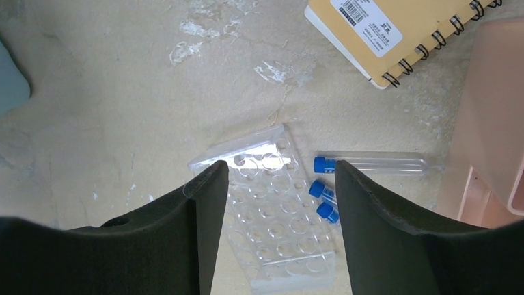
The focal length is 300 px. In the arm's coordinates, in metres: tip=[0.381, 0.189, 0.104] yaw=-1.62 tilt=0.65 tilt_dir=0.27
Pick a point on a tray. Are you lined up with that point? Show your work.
Tray: at (494, 96)
Where the gripper would land if it went straight down: (309, 123)
Offset right in the image ≈ 0.105 m
Offset up in the image ≈ 0.033 m
Image right, in the arm's axes = (cos(yaw), sin(yaw)) = (cos(-1.62), sin(-1.62)) = (-0.049, -0.999)
Image up, in the arm's axes = (-sin(yaw), cos(yaw)) = (0.999, -0.049)
Move = offset right × image right + offset up × image up = 0.105 × (-0.049, -0.999) + 0.033 × (0.999, -0.049) = (0.028, -0.107) m
Goal = tip + move = (0.381, 0.189) + (0.028, -0.107) = (0.409, 0.082) m
Distance to move = √(0.028² + (-0.107)²) = 0.111 m
Lined up (within 0.02 m)? 0.111 ≥ 0.02, so no
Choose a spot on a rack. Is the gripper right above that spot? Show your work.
Rack: at (283, 233)
Where the gripper would land if it went straight down: (309, 123)
Offset right in the image ≈ -0.023 m
Offset up in the image ≈ -0.106 m
Image right, in the arm's axes = (cos(yaw), sin(yaw)) = (cos(-1.62), sin(-1.62)) = (-0.049, -0.999)
Image up, in the arm's axes = (-sin(yaw), cos(yaw)) = (0.999, -0.049)
Move = offset right × image right + offset up × image up = -0.023 × (-0.049, -0.999) + (-0.106) × (0.999, -0.049) = (-0.105, 0.028) m
Goal = tip + move = (0.381, 0.189) + (-0.105, 0.028) = (0.276, 0.217) m
Distance to move = √((-0.105)² + 0.028²) = 0.109 m
Lined up (within 0.02 m)? 0.109 ≥ 0.02, so no
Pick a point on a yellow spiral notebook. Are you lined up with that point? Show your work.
Yellow spiral notebook: at (406, 21)
Where the gripper would land if it went straight down: (309, 123)
Offset right in the image ≈ 0.062 m
Offset up in the image ≈ 0.073 m
Image right, in the arm's axes = (cos(yaw), sin(yaw)) = (cos(-1.62), sin(-1.62)) = (-0.049, -0.999)
Image up, in the arm's axes = (-sin(yaw), cos(yaw)) = (0.999, -0.049)
Move = offset right × image right + offset up × image up = 0.062 × (-0.049, -0.999) + 0.073 × (0.999, -0.049) = (0.070, -0.066) m
Goal = tip + move = (0.381, 0.189) + (0.070, -0.066) = (0.451, 0.123) m
Distance to move = √(0.070² + (-0.066)²) = 0.096 m
Lined up (within 0.02 m)? 0.096 ≥ 0.02, so no
